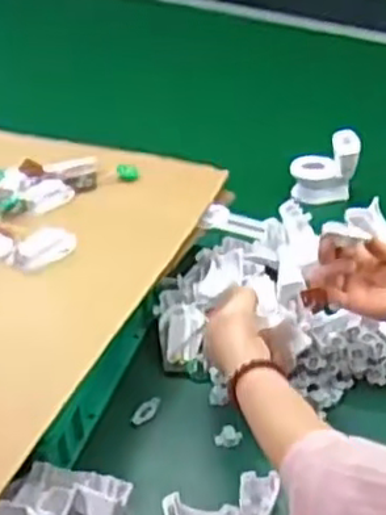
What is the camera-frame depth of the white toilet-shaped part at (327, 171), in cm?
126.1
